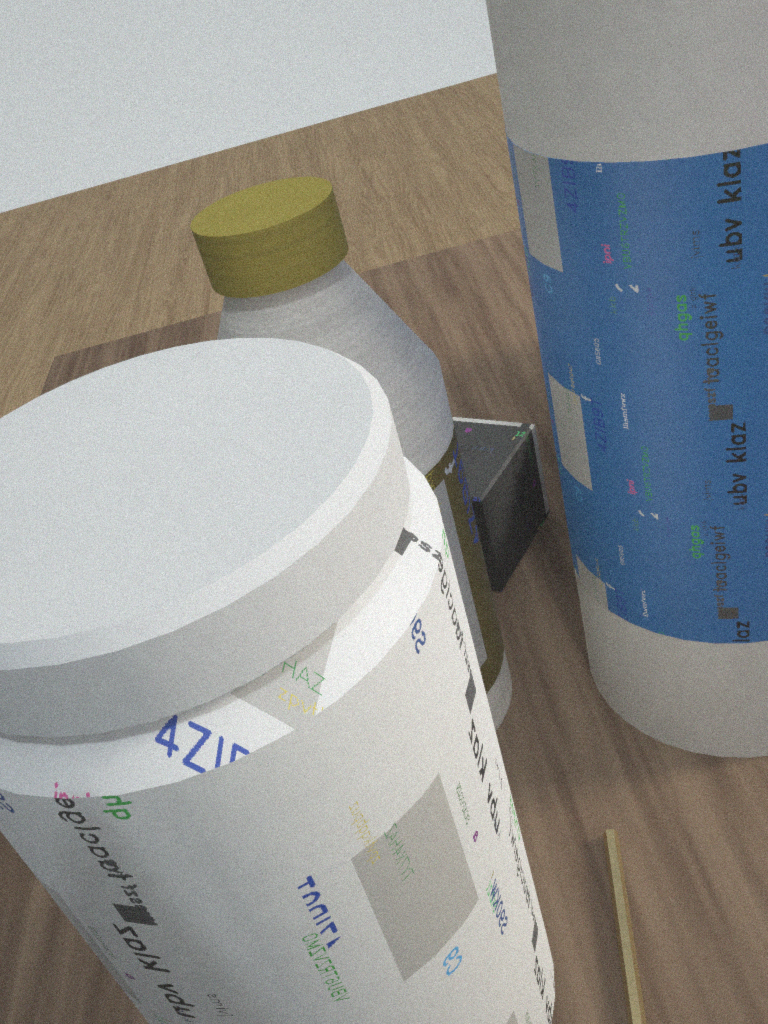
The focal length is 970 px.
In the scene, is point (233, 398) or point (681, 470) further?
point (681, 470)

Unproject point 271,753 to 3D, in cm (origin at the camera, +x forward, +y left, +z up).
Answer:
(11.1, 1.3, -2.8)

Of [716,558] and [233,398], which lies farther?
[716,558]

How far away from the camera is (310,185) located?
0.653 ft

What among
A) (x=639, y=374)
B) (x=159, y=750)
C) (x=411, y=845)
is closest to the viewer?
(x=159, y=750)

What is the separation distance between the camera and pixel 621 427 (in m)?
0.19

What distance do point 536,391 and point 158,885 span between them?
31.1 cm

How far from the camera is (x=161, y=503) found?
0.388ft

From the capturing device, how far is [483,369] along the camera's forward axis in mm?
426

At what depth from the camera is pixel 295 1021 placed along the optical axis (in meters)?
0.14

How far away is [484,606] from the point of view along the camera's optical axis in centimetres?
24.6

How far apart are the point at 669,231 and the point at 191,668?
0.365 ft

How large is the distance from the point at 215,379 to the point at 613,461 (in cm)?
9.4

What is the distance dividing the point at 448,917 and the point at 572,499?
10.8 centimetres

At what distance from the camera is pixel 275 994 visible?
0.445ft

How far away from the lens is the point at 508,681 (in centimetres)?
26.9

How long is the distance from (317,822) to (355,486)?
0.138 feet

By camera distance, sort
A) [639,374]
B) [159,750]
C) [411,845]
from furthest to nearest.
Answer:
[639,374]
[411,845]
[159,750]

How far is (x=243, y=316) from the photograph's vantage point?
0.651 feet

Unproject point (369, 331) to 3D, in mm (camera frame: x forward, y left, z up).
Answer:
(201, 3, 38)

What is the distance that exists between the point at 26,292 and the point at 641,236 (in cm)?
355.5

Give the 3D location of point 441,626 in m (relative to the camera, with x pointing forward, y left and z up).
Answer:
(0.129, -0.008, -0.015)

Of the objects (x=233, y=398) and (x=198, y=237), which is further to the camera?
(x=198, y=237)
